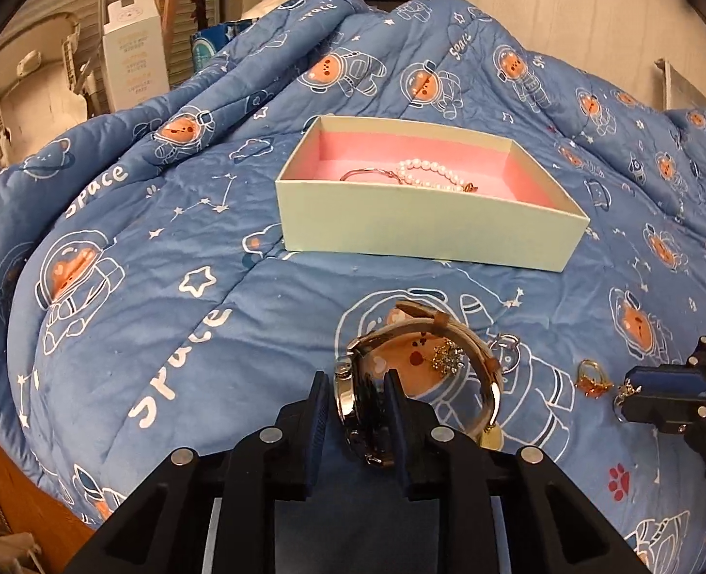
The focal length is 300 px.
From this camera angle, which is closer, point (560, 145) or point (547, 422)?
point (547, 422)

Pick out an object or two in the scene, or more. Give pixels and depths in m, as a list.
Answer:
- quilt [164,265]: 0.160 m
- watch [420,377]: 0.125 m

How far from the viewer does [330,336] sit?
5.39 inches

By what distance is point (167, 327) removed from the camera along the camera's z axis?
0.427 feet

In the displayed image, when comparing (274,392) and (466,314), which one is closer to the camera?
(274,392)

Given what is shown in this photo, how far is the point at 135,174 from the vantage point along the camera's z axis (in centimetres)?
21.6

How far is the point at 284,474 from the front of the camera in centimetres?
6.3

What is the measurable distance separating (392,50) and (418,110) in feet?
0.322

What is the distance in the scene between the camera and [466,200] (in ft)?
0.490

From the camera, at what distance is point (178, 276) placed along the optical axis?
156 millimetres

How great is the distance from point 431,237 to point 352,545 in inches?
6.24

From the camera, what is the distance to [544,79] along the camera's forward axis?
1.187 ft

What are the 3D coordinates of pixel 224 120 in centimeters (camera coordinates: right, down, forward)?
(-15.1, -19.7, 28.7)

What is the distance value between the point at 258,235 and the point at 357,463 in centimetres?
15.1

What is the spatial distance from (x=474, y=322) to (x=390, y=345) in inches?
2.00

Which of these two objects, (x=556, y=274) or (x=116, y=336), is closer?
(x=116, y=336)

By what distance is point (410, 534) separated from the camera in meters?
0.075

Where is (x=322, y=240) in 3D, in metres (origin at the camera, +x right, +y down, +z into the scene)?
(-0.018, -0.028, 0.176)
